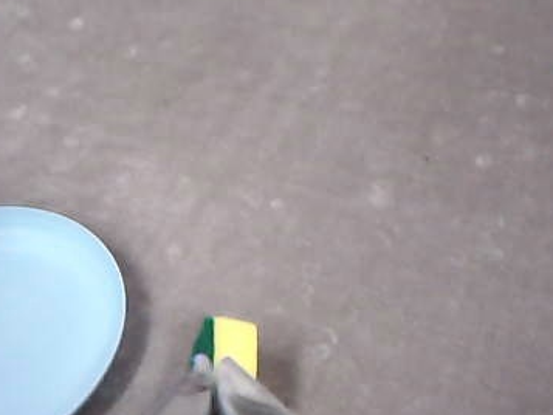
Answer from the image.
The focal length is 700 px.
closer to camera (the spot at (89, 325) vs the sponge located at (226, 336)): The sponge located at (226, 336).
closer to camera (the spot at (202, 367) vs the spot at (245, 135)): The spot at (202, 367).
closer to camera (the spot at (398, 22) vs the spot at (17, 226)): The spot at (17, 226).
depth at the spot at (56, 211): 516 millimeters.
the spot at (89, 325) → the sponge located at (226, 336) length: 118 millimeters.
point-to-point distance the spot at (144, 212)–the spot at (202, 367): 390 millimeters.
